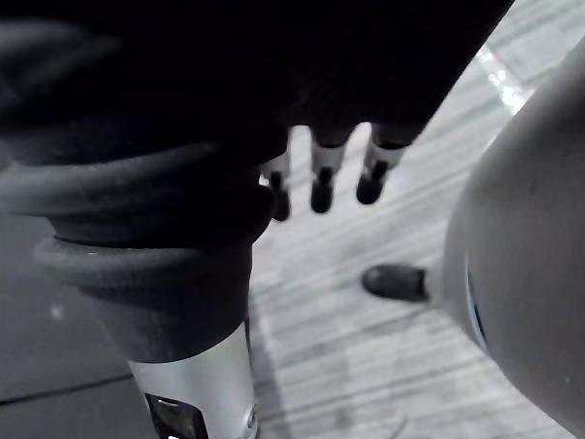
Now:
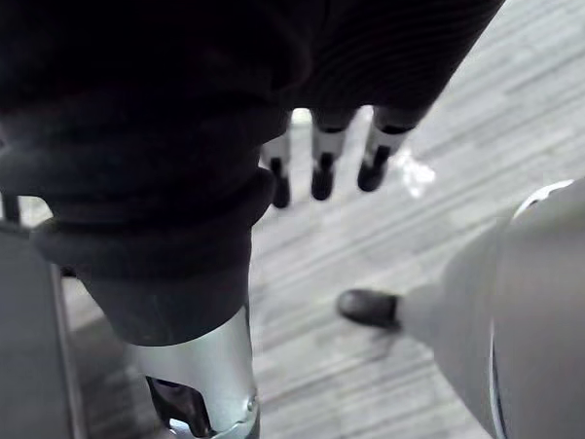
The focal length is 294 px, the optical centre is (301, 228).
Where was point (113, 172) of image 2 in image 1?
on the gripper
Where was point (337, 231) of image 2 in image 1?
[438, 156]
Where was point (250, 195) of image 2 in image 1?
on the gripper
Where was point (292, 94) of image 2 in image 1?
on the gripper
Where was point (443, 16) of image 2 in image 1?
on the gripper
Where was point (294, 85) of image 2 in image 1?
on the gripper
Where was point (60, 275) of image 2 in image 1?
hidden
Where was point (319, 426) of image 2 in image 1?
[416, 353]
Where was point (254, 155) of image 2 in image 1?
on the gripper
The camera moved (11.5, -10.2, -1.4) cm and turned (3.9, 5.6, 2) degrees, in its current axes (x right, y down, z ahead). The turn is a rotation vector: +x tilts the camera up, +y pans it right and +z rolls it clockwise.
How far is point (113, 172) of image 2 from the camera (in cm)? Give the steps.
Same point in image 1: it moves with the camera, so can't triangulate
Estimated depth: about 5.1 cm
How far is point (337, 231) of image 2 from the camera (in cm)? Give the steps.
Same point in image 1: (438, 156)
Lens distortion: small
Corrected for the turn = (438, 156) rotated by (-3.9, -5.6, -2) degrees = (401, 175)
Disparity in x = 401 - 337 = 64 px
Pixels from centre = 401 - 301 = 100 px
Depth = (focal length * move right - pixels from centre * move ahead) / disparity = (294 * 11.5 - 100 * (-1.4)) / 64 = (3381 - (-140)) / 64 = 3521 / 64 = 55.0 cm
